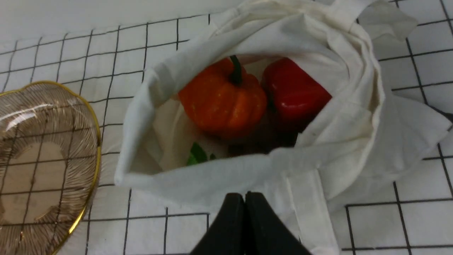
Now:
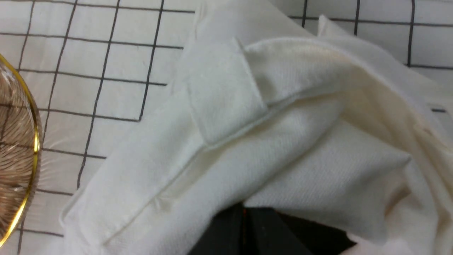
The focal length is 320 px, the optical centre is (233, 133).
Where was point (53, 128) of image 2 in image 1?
[109, 137]
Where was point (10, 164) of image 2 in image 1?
[77, 172]
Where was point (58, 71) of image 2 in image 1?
[108, 98]
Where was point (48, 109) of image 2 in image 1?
[103, 125]
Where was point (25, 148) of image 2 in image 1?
[88, 156]
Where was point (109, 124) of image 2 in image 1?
hidden
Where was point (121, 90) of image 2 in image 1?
hidden
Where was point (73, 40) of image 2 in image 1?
[117, 75]
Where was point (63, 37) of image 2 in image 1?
[111, 75]
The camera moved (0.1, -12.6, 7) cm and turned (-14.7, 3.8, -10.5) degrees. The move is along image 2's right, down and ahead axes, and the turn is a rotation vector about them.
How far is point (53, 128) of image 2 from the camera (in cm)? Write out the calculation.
Same point in image 1: (109, 137)
Lens distortion: small
Corrected for the turn = (109, 137) rotated by (14.7, -3.8, 10.5) degrees = (88, 26)
Parallax in y = 26 - 128 = -102 px
Pixels from centre = 26 - 133 = -107 px
Depth = (focal length × move down - pixels from centre × move ahead) / parallax = (320 × (-12.6) - (-107) × 7) / (-102) = (-4032 - (-749)) / (-102) = -3283 / (-102) = 32.2 cm
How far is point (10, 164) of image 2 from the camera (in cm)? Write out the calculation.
Same point in image 1: (77, 172)
Lens distortion: small
Corrected for the turn = (77, 172) rotated by (14.7, -3.8, 10.5) degrees = (50, 57)
Parallax in y = 57 - 164 = -107 px
Pixels from centre = 57 - 133 = -76 px
Depth = (focal length × move down - pixels from centre × move ahead) / parallax = (320 × (-12.6) - (-76) × 7) / (-107) = (-4032 - (-532)) / (-107) = -3500 / (-107) = 32.7 cm
